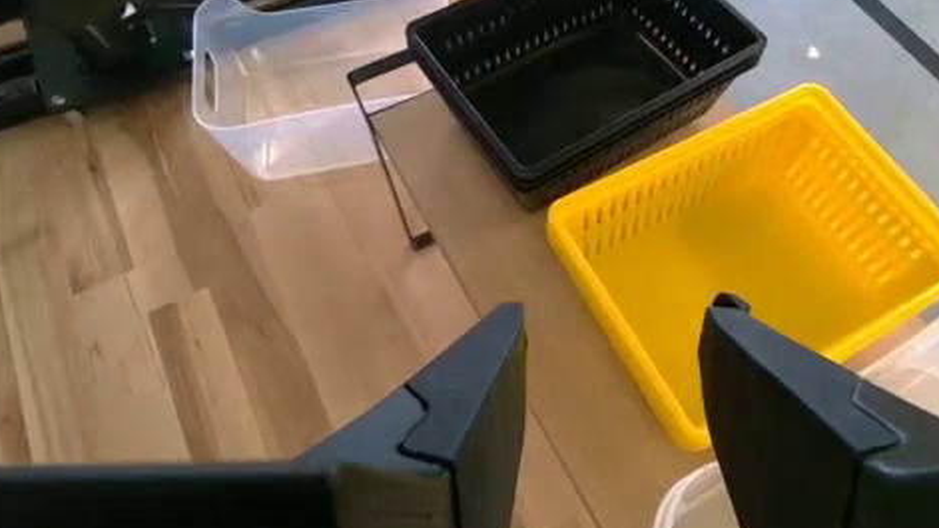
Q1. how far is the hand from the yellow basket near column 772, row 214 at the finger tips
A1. 26.2 centimetres.

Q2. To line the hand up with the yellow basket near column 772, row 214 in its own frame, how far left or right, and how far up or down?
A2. 10.5 centimetres right; 6.4 centimetres down.

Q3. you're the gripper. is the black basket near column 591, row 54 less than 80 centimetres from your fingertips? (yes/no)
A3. Yes.

